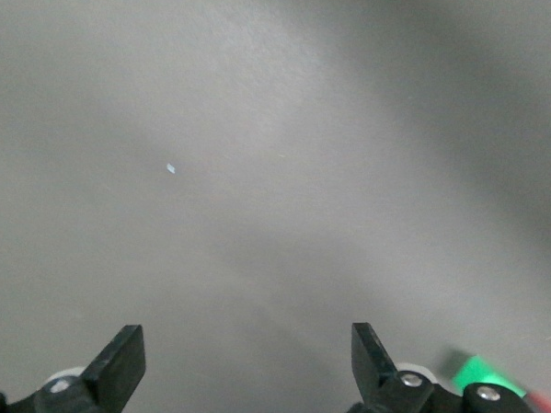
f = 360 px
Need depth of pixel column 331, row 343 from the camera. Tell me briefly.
The depth of pixel column 331, row 343 is 0.374 meters.
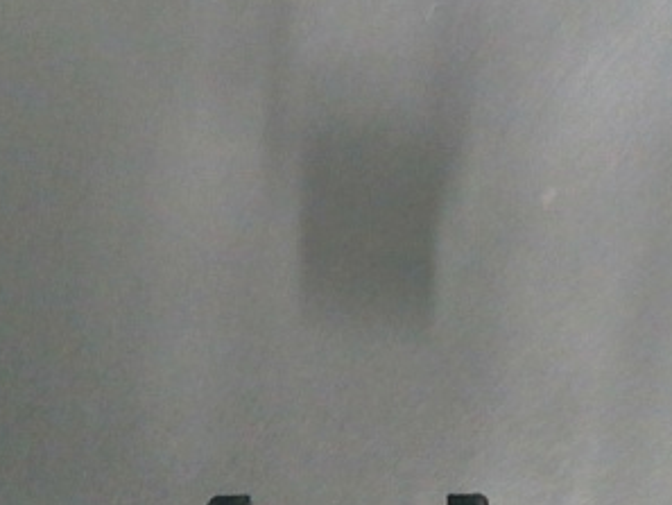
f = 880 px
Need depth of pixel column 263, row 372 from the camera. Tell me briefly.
The depth of pixel column 263, row 372 is 0.246 meters.
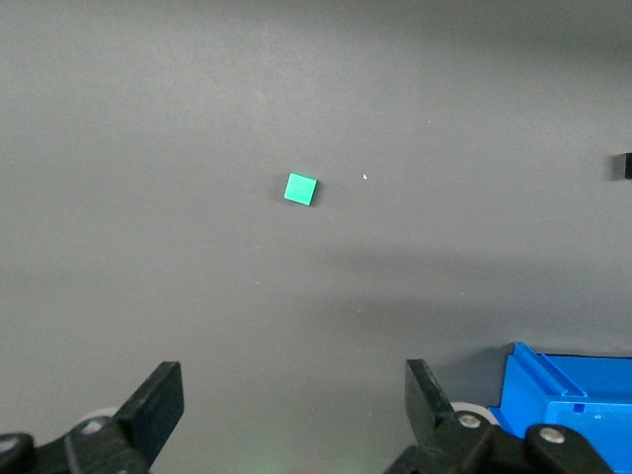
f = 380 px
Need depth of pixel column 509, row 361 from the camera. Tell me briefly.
The depth of pixel column 509, row 361 is 0.591 meters.
